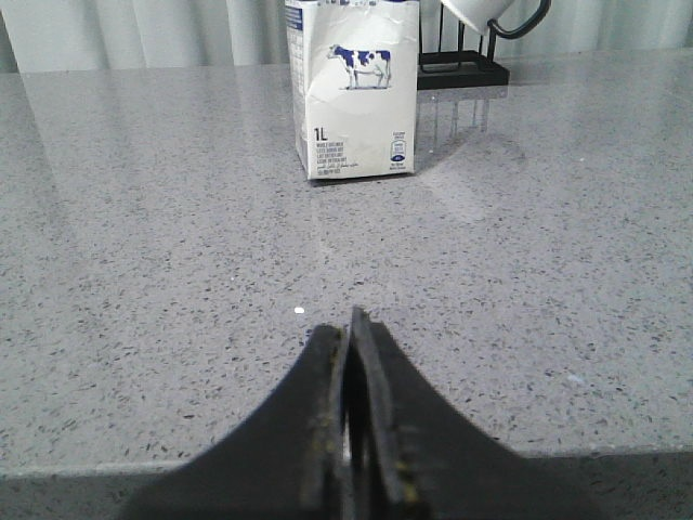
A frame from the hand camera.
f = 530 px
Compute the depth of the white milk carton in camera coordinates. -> I'd say 13 in.
